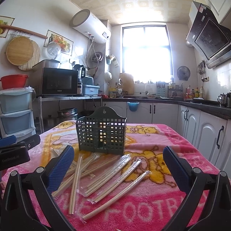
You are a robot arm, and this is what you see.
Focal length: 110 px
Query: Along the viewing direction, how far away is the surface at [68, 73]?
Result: The surface at [68, 73] lies at roughly 97.4 cm from the camera.
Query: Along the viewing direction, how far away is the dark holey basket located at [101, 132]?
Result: The dark holey basket located at [101, 132] lies at roughly 37.7 cm from the camera.
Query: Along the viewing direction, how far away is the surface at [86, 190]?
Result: The surface at [86, 190] lies at roughly 19.1 cm from the camera.
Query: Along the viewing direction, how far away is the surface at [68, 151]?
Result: The surface at [68, 151] lies at roughly 9.7 cm from the camera.
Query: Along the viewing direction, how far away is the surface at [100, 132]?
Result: The surface at [100, 132] lies at roughly 37.7 cm from the camera.
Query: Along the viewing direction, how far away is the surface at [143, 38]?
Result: The surface at [143, 38] lies at roughly 208.1 cm from the camera.
